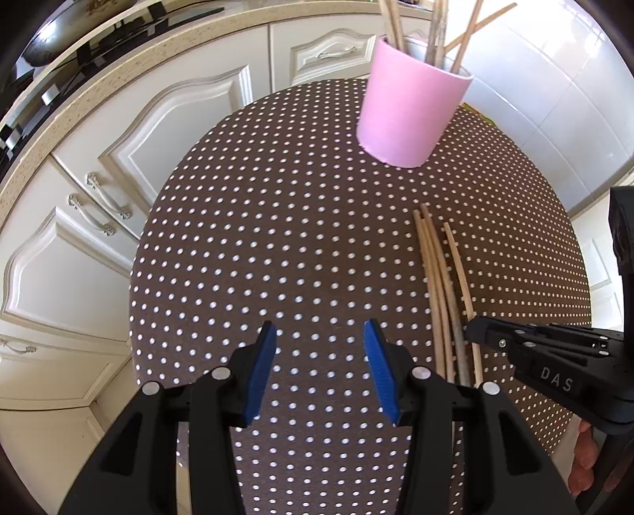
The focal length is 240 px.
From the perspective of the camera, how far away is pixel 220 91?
339 millimetres

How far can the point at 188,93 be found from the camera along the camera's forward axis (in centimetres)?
29.4

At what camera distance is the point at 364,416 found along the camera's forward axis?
0.146m

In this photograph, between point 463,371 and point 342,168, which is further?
point 342,168

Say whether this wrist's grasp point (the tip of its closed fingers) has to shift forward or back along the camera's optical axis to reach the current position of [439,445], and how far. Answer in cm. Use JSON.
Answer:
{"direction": "back", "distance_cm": 8.6}

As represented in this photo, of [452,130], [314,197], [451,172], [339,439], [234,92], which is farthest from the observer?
[234,92]

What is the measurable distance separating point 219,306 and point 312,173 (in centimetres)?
13.9

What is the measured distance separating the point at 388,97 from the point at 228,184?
0.519 feet

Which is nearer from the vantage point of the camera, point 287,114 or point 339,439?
point 339,439

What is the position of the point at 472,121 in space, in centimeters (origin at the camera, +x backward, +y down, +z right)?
(-28.0, -23.1, 24.3)

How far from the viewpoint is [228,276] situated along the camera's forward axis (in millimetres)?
173

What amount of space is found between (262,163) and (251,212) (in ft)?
0.183

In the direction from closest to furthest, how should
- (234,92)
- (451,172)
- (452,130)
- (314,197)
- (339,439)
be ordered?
(339,439) → (314,197) → (451,172) → (452,130) → (234,92)

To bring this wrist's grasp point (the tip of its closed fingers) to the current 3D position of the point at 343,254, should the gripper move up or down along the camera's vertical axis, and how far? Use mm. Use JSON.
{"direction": "up", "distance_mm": 44}

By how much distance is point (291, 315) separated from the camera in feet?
0.549

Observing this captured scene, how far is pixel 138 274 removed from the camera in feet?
0.542

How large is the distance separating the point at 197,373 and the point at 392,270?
16.6 cm

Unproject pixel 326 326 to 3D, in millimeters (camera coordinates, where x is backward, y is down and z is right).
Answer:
(-167, 42, 5)

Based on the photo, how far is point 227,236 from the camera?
0.184 m

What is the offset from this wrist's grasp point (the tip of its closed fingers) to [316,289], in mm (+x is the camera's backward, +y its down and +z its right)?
(-45, -18, -2)

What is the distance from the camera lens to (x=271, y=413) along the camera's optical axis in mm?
143

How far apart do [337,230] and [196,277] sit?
0.382ft

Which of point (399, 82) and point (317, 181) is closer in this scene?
point (399, 82)

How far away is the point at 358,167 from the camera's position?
21.7 cm

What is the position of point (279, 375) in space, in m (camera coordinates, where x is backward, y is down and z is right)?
(-0.153, 0.074, -0.027)

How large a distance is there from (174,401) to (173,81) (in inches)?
16.90

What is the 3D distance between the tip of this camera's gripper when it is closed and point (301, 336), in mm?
37
